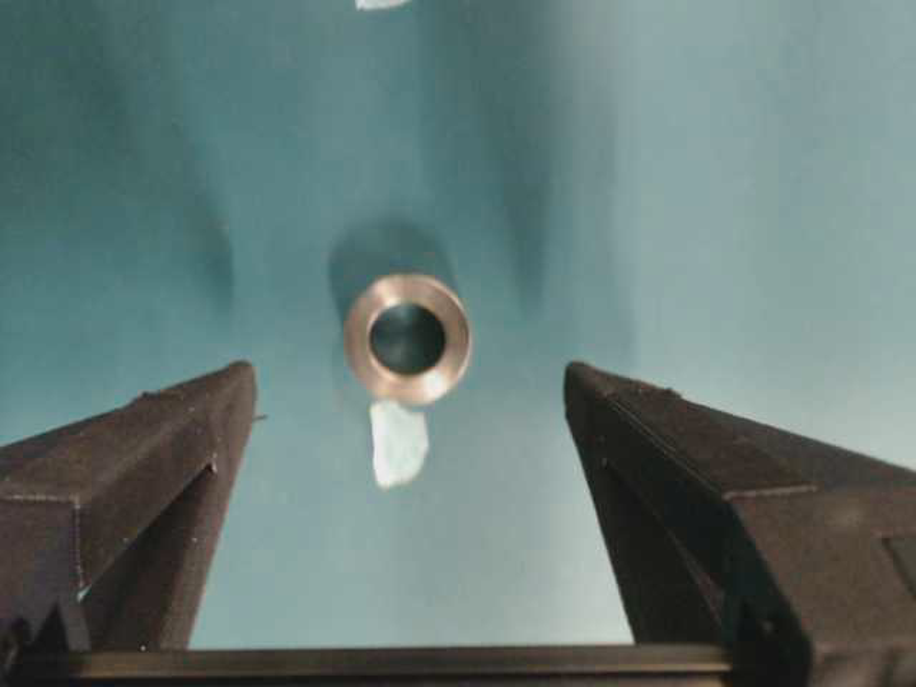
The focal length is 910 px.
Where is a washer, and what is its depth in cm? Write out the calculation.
Position in the image: (408, 339)
Edge pixels: (408, 274), (408, 404)
Apparent size = 404 - 274 = 130 px
Actual size ≈ 2.4 cm
Distance from the camera = focal length * actual size / apparent size = 910 * 2.4 / 130 = 16.8 cm
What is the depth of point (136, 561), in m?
0.12
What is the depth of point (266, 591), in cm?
19.4
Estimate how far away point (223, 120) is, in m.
0.18
